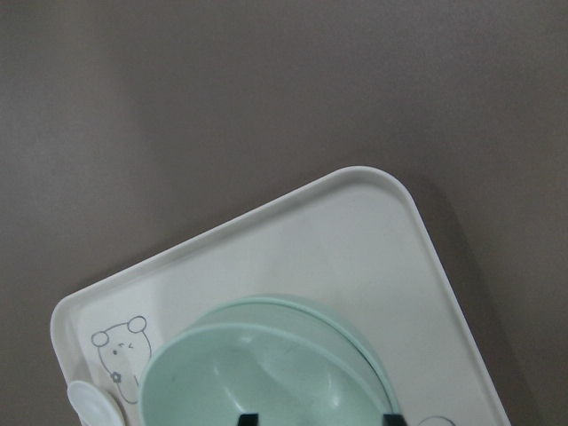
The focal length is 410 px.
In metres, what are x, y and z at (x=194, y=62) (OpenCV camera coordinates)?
(-0.058, -0.097, 0.267)

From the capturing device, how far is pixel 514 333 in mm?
213

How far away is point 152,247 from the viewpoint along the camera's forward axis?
28.7 centimetres

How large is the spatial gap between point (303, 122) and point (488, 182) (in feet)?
0.352

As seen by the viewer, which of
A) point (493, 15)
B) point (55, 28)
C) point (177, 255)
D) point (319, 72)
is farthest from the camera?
point (55, 28)

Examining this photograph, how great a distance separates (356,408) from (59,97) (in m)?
0.296

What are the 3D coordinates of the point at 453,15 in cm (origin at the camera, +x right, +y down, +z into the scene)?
(8.9, -10.3, 21.4)

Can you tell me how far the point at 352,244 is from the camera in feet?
0.776

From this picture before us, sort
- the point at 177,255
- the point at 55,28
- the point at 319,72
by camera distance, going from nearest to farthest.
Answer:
the point at 319,72
the point at 177,255
the point at 55,28

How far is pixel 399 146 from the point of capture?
0.227 meters

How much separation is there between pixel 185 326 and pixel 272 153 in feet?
0.435

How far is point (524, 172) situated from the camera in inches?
8.17

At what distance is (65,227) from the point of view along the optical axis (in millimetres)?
314

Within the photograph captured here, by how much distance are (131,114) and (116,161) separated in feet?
0.115

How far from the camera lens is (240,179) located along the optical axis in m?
0.261

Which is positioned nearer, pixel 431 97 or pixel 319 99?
pixel 431 97

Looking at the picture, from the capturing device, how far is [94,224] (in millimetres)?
304

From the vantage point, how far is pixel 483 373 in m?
0.216

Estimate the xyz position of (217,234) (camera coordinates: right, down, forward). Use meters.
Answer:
(-0.043, 0.015, 0.267)

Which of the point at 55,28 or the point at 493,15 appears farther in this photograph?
the point at 55,28

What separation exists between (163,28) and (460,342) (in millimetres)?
266

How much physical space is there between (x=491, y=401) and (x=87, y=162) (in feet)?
0.994

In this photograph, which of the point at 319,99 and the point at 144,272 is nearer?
the point at 319,99
